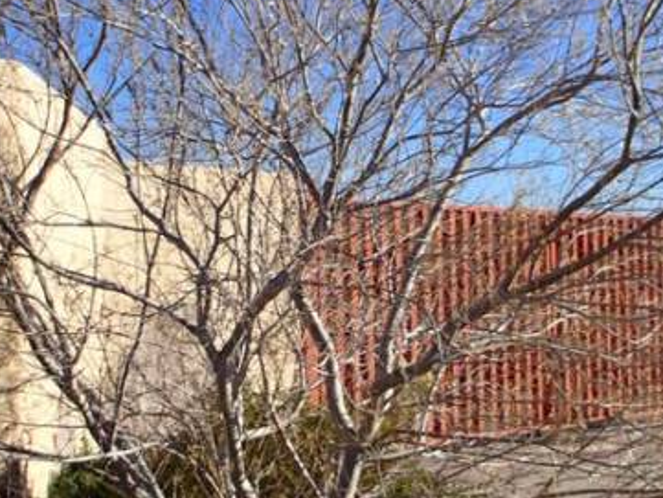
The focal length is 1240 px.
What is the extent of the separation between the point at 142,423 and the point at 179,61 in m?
1.52

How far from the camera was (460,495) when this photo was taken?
479cm

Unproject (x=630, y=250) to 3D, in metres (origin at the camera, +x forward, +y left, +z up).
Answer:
(5.23, -1.25, -0.01)

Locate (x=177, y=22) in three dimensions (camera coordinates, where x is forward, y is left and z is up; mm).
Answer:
(4514, 567, 830)

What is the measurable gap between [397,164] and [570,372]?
1.06 m

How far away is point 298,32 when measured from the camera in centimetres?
454

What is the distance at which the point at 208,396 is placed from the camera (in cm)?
488

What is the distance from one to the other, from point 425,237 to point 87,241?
329 centimetres

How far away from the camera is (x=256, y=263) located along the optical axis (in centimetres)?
455

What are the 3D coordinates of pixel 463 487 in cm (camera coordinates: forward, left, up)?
(485, -51, -93)

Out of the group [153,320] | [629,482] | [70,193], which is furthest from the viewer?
[70,193]

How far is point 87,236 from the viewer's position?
7.56 meters

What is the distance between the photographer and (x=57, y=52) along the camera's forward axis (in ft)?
16.0

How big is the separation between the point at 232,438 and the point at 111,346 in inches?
45.1

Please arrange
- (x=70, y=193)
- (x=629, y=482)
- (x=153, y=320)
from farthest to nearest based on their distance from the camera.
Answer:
(x=70, y=193), (x=153, y=320), (x=629, y=482)

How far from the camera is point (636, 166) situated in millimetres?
4686

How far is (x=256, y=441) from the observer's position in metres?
5.56

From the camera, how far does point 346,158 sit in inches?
176

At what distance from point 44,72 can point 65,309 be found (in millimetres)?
1118

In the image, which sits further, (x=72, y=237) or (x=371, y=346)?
(x=72, y=237)

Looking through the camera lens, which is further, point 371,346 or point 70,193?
point 70,193

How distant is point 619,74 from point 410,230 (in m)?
1.16

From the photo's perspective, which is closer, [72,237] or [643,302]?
[643,302]
